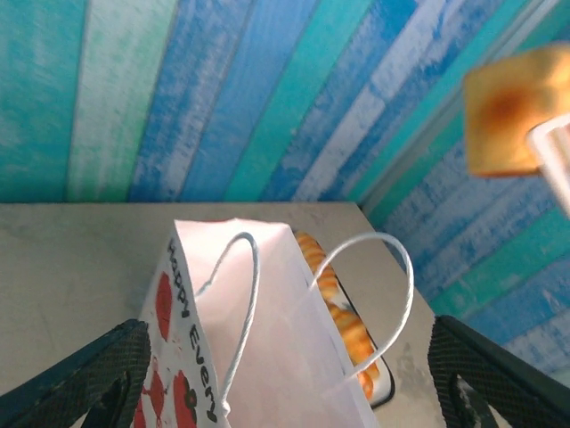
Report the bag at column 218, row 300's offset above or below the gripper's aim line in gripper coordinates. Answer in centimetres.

18.8 down

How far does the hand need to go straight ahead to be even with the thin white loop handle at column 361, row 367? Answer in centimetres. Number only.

10.3

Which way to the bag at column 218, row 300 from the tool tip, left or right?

left

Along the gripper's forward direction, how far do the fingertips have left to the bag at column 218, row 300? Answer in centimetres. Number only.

23.0

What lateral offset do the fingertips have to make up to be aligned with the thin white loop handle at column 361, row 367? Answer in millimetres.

53 right

